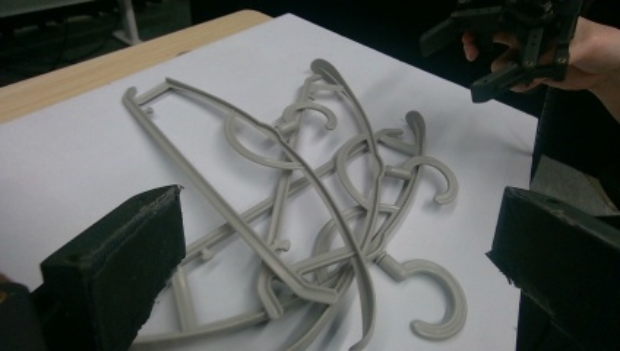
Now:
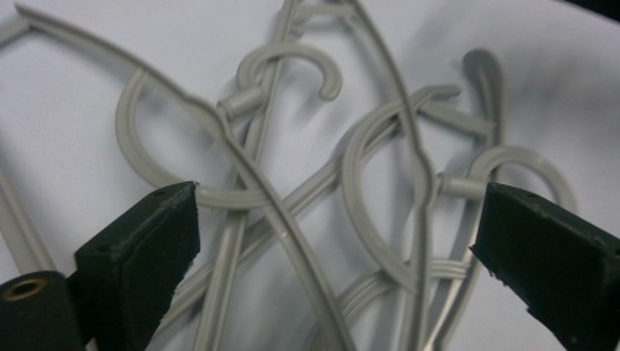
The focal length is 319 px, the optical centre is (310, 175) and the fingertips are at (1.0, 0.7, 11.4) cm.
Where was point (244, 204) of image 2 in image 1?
[292, 167]
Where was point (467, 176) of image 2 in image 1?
[401, 168]
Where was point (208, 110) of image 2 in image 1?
[270, 129]
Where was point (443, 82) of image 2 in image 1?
[393, 127]
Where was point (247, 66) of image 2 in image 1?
[287, 112]
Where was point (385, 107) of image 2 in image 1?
[360, 135]
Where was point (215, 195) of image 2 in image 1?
[275, 162]
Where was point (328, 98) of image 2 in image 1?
[330, 129]
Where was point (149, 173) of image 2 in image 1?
[244, 155]
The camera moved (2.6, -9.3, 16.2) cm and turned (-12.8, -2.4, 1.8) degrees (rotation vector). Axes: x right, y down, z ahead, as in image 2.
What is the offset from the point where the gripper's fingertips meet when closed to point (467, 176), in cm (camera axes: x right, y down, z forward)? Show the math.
In image 1: (401, 168)
Lens distortion: small
Corrected for the turn = (401, 168) rotated by (12.8, 2.4, -1.8) degrees = (417, 91)
Shift in y = 91 - 176 = -85 px
Pixels from centre = 91 - 175 = -84 px
Depth = (focal length * move down - pixels from centre * move ahead) / shift = (319 * (-9.3) - (-84) * 16.2) / (-85) = (-2966.7 - (-1360.8)) / (-85) = -1605.9 / (-85) = 18.9 cm
Right of the camera = (x - centre x) * depth / focal length = (467 - 310) * 18.9 / 319 = 9.3 cm
Down from the camera = (y - centre y) * depth / focal length = (176 - 175) * 18.9 / 319 = 0.1 cm
Offset = (right, down, depth) - fingertips = (9.3, 0.1, 18.9) - (1.0, 0.7, 11.4) = (8.3, -0.6, 7.5) cm
If I closed now, would that point be between the fingertips? no
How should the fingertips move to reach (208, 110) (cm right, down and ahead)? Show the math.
In image 1: (270, 129)
Lens distortion: small
Corrected for the turn = (270, 129) rotated by (12.8, 2.4, -1.8) degrees = (279, 54)
Shift in x = 279 - 208 = 71 px
Pixels from centre = 279 - 310 = -31 px
Depth = (focal length * move right - pixels from centre * move ahead) / shift = (319 * 2.6 - (-31) * 16.2) / 71 = (829.4 - (-502.2)) / 71 = 1331.6 / 71 = 18.8 cm
Right of the camera = (x - centre x) * depth / focal length = (208 - 310) * 18.8 / 319 = -6.0 cm
Down from the camera = (y - centre y) * depth / focal length = (110 - 175) * 18.8 / 319 = -3.8 cm
Offset = (right, down, depth) - fingertips = (-6.0, -3.8, 18.8) - (1.0, 0.7, 11.4) = (-7.0, -4.5, 7.4) cm
If I closed now, would that point be between the fingertips? no
